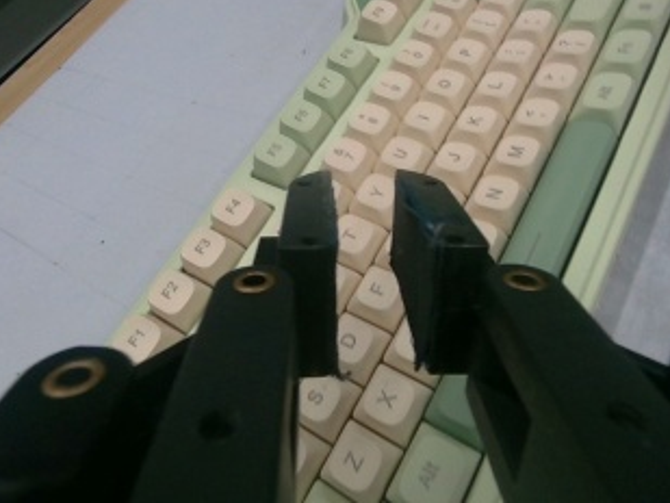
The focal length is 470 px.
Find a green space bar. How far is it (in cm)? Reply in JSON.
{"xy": [549, 226], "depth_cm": 14.7}
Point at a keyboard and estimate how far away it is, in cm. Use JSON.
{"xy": [493, 85], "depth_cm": 18.1}
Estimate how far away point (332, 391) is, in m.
0.138
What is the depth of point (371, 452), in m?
0.127
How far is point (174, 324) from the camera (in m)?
0.161
